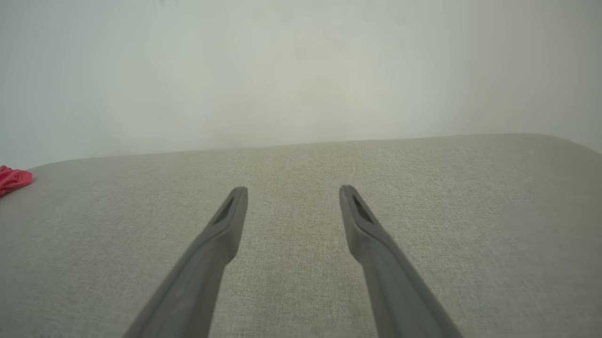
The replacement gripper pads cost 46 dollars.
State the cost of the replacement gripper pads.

46 dollars

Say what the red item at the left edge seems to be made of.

It looks like crumpled fabric or a similar soft, thin material, though only part of it is visible.

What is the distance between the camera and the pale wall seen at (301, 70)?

Close to 453 mm.

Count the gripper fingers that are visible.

Two fingers

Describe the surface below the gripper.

It is a broad, plain, greyish-beige surface with a fine texture, and it is mostly empty.

